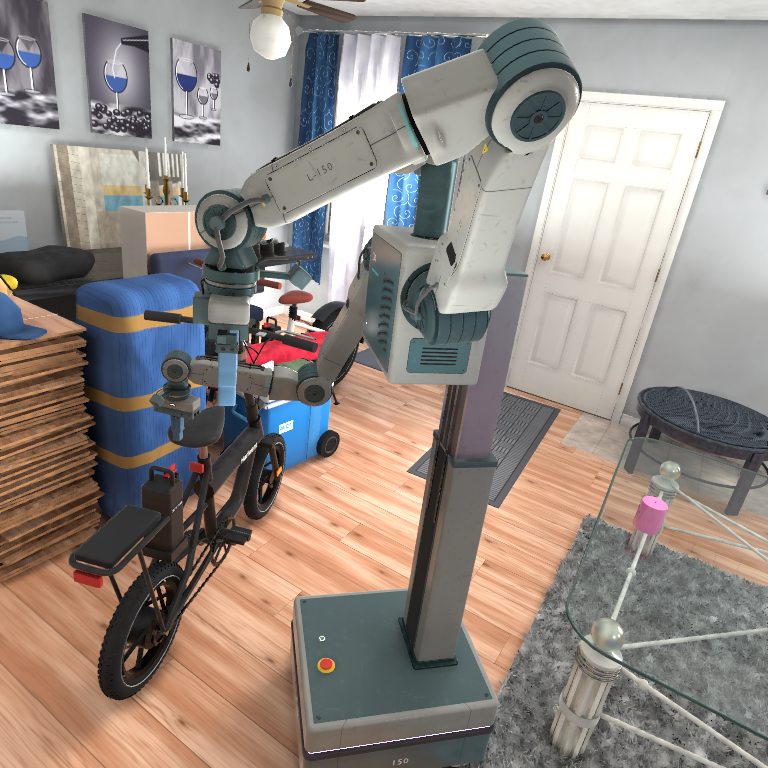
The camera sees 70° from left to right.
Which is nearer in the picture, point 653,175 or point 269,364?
point 269,364

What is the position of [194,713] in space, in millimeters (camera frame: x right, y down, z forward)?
(-549, 955, 1593)

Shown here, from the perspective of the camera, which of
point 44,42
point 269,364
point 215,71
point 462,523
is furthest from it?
point 215,71

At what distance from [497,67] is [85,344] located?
5.862 ft

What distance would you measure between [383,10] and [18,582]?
158.01 inches

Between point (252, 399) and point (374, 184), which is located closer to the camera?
point (252, 399)

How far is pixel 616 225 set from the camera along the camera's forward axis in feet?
11.688

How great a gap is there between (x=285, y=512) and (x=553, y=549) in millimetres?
1229

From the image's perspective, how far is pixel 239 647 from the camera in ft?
5.954

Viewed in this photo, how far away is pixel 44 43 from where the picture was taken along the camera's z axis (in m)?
2.910

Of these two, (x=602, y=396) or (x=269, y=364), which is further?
(x=602, y=396)

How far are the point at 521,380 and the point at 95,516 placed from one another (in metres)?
3.019

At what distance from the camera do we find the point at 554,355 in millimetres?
4003

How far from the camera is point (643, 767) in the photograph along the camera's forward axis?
1.601 metres

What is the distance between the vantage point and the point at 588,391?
393.9 cm

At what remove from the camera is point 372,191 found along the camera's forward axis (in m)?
4.270

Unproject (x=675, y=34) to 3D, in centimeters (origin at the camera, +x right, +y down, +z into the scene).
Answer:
(165.7, -198.6, 312.4)

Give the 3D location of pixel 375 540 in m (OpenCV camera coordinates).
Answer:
(-0.037, 0.682, 2.396)

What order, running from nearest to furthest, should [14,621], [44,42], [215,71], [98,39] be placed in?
[14,621]
[44,42]
[98,39]
[215,71]

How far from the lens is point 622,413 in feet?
12.640

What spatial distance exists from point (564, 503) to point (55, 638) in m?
2.280

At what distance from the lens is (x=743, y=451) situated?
2.810m

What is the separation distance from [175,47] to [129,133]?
647mm
